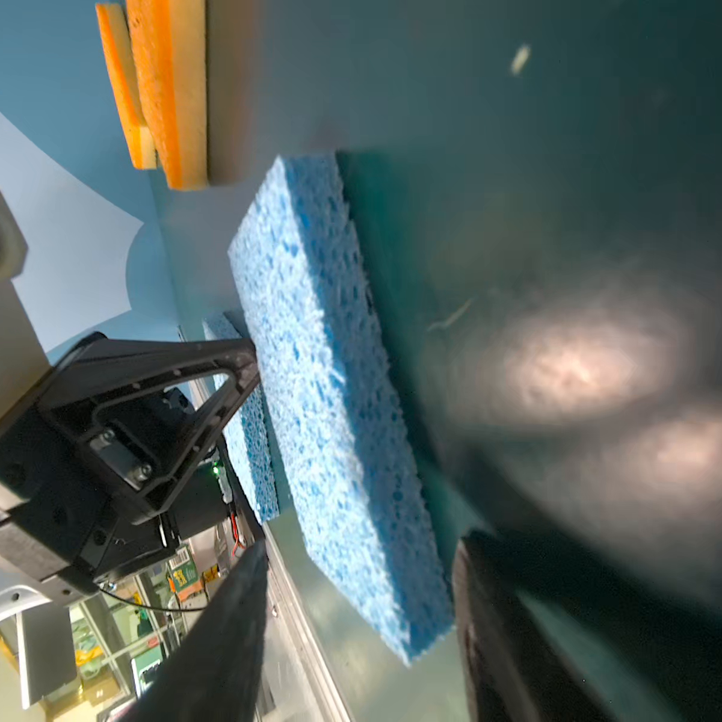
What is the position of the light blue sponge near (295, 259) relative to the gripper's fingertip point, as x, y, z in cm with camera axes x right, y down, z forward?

(-1.3, -6.8, 0.7)

